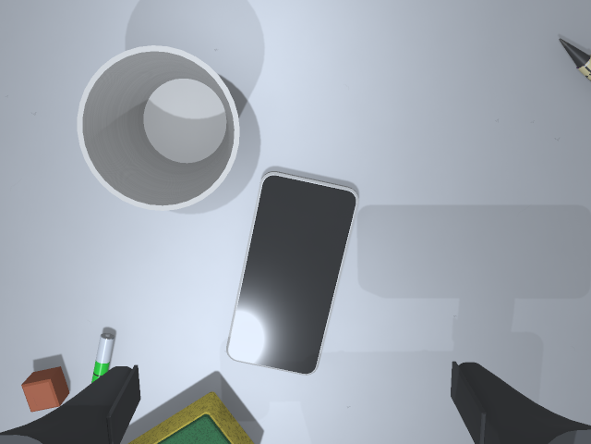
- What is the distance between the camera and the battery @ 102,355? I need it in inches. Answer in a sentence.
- From where the picture was taken, the battery @ 102,355 is about 17.3 inches away.
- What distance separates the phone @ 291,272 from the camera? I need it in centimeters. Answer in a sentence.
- The phone @ 291,272 is at a depth of 42.8 centimeters.
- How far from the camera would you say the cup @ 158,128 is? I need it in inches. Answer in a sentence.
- From where the picture was taken, the cup @ 158,128 is about 16.1 inches away.
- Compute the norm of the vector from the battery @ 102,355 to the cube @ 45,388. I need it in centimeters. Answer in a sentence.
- As the crow flies, the battery @ 102,355 to the cube @ 45,388 is 4.7 centimeters.
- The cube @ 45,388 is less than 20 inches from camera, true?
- Yep
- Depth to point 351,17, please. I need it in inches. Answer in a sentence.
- Point 351,17 is at a depth of 15.6 inches.
